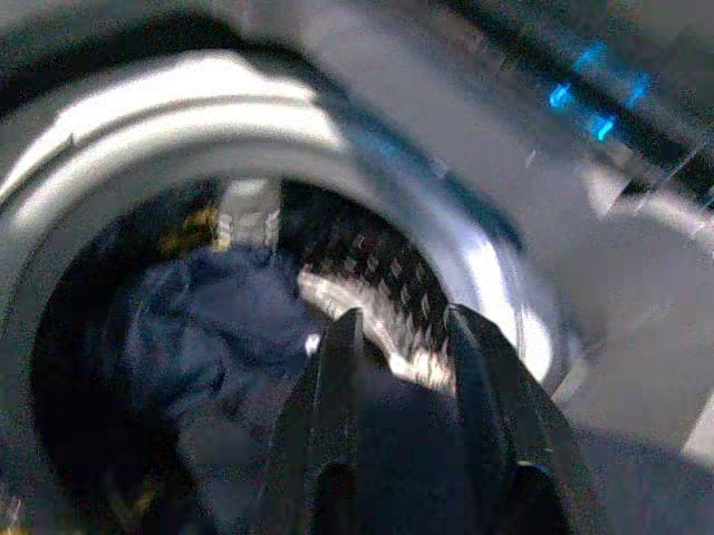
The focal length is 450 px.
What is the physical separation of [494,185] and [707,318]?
0.15 m

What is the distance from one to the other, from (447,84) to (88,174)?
0.27 meters

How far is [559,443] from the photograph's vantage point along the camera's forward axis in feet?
0.23

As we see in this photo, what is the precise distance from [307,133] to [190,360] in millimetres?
230

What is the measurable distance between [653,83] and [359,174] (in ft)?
0.86

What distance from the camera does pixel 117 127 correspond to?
338 millimetres

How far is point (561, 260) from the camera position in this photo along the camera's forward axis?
0.26 meters

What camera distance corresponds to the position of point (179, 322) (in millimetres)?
408

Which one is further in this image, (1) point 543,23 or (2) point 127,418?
(2) point 127,418

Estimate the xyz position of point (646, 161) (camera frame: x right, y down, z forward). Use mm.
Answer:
(132, -46, 205)

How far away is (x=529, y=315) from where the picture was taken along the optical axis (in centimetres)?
30.7

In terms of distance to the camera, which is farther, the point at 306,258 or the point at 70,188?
the point at 306,258

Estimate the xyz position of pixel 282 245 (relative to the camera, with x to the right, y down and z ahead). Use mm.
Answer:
(-105, -23, 622)

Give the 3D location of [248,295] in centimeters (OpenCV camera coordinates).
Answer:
(-11.2, 3.4, 45.6)

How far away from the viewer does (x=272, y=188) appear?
1.633ft

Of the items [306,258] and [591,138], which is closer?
[591,138]

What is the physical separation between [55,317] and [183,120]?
18.9cm

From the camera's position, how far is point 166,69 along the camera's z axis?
1.174ft

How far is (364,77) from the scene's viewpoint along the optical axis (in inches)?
12.74

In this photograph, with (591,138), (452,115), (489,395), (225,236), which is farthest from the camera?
(225,236)

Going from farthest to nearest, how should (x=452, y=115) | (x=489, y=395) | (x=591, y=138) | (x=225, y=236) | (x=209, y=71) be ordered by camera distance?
(x=225, y=236), (x=209, y=71), (x=452, y=115), (x=591, y=138), (x=489, y=395)

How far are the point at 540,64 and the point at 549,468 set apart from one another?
0.721ft

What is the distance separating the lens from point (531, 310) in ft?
1.01
